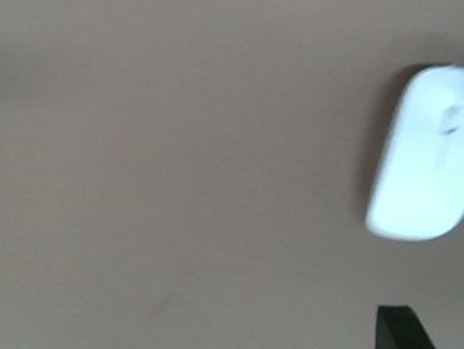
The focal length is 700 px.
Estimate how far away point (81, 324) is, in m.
0.453
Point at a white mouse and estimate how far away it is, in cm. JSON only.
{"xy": [434, 161], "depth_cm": 39.7}
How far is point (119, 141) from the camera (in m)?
0.408
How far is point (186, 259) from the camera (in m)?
0.440
